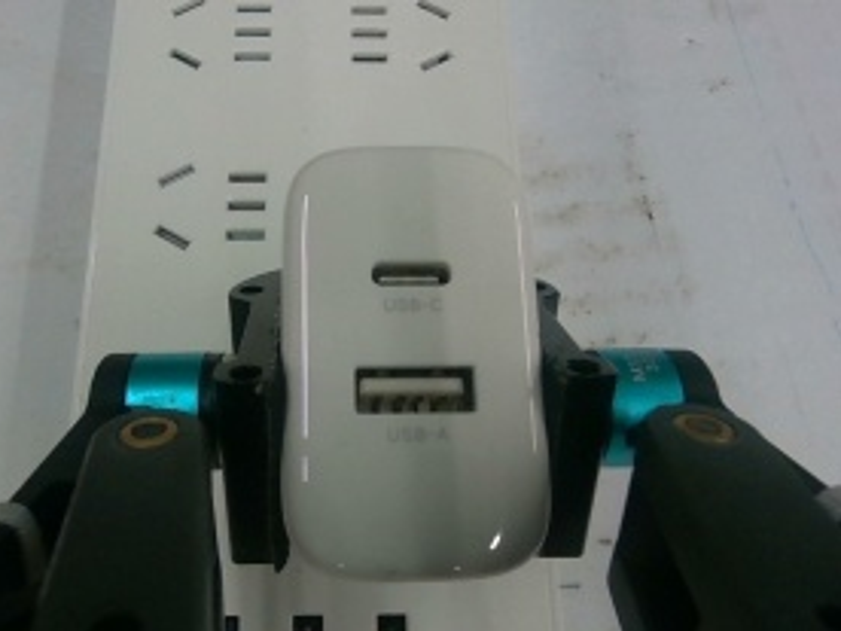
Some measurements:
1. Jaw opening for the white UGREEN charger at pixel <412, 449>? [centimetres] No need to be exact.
3
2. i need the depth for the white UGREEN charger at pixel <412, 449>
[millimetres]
86
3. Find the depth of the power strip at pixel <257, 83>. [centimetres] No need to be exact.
14
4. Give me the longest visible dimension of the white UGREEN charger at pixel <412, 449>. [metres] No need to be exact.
0.06
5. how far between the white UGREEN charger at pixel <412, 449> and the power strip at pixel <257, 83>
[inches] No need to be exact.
4
